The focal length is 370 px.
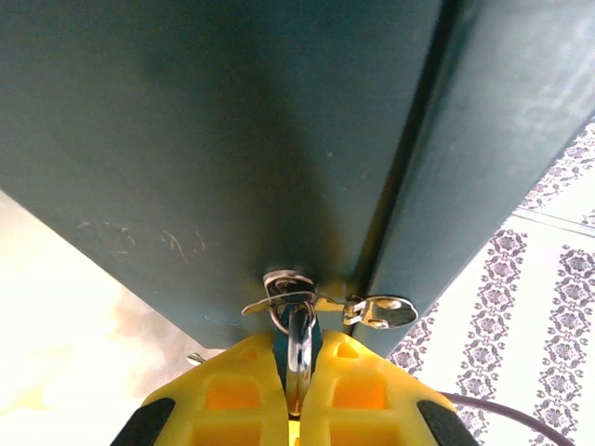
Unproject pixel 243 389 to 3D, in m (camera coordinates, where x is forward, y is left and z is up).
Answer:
(0.071, 0.009, -0.032)

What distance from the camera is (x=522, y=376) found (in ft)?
2.216

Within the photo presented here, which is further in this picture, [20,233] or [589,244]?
[589,244]

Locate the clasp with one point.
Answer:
[376,311]

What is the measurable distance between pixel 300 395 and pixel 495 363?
76.8 cm

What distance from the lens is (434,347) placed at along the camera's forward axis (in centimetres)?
71.4

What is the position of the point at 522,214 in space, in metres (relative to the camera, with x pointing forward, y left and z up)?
(0.762, -0.485, 0.025)

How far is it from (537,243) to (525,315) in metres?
0.155

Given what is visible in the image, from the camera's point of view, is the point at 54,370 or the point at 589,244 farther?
the point at 589,244

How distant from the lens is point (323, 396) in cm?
6.5

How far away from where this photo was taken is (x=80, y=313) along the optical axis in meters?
0.133

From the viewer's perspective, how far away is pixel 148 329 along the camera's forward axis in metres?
0.180

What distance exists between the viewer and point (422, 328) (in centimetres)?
73.0

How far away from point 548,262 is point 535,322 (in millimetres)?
131

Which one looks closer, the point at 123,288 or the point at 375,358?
the point at 375,358

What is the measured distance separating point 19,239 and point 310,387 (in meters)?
0.091

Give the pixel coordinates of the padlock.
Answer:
(296, 339)

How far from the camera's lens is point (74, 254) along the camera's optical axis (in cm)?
12.2

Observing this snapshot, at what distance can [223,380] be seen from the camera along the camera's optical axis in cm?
7.1
